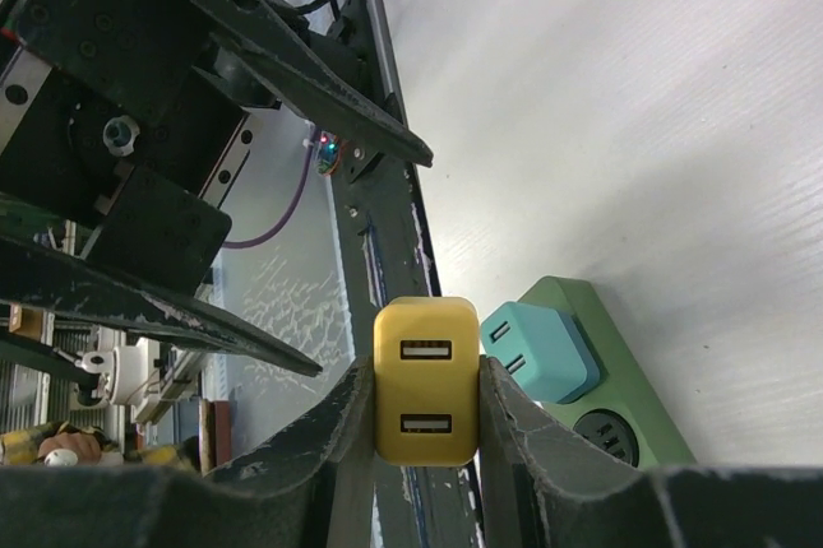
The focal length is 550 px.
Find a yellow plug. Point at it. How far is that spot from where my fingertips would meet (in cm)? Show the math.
Where the fingertips would meet: pixel (427, 366), depth ≈ 15.0 cm
Yellow plug: pixel (426, 352), depth ≈ 13.2 cm
Forward = object depth - fingertip depth = 13.2 - 15.0 = -1.8 cm
Right of the fingertips ≈ 0.0 cm
Down from the fingertips ≈ -0.5 cm
Total distance = sqrt(forward^2 + right^2 + down^2) = sqrt((-1.8)^2 + 0.0^2 + (-0.5)^2) = 1.9 cm
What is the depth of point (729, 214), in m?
0.248
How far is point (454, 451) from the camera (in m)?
0.134
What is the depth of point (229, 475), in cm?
7.2
